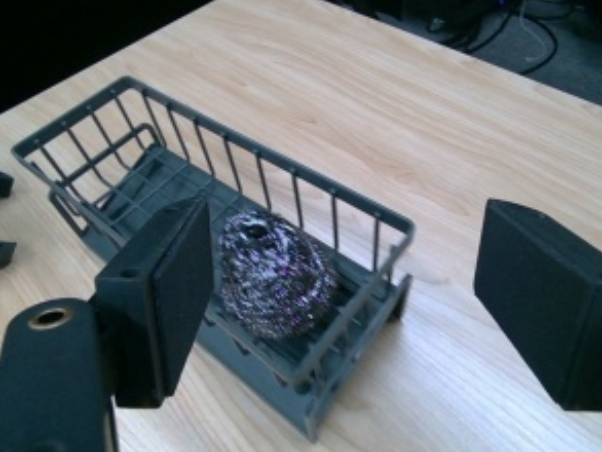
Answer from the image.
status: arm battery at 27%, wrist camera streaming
Question: Can you estimate how wide the steel scourer at (274, 274) actually is?
Answer: 5.5 cm

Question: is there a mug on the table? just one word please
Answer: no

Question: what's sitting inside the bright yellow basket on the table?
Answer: the basket is dark grey, not yellow, and it's holding a shiny metal scourer.

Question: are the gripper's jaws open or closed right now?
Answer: open

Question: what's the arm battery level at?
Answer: 27%

